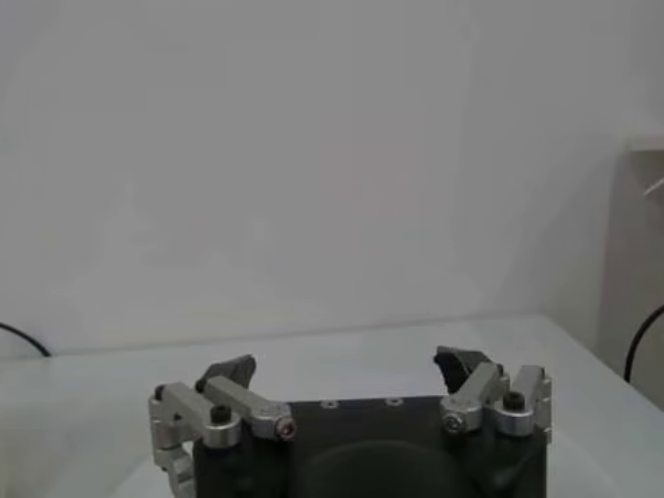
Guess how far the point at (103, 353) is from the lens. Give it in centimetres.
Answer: 64.5
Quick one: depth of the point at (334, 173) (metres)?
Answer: 0.587
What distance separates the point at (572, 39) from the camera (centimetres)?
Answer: 53.4
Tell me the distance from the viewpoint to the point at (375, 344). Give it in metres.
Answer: 0.574
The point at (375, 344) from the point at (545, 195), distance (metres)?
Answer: 0.291
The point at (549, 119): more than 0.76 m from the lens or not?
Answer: no
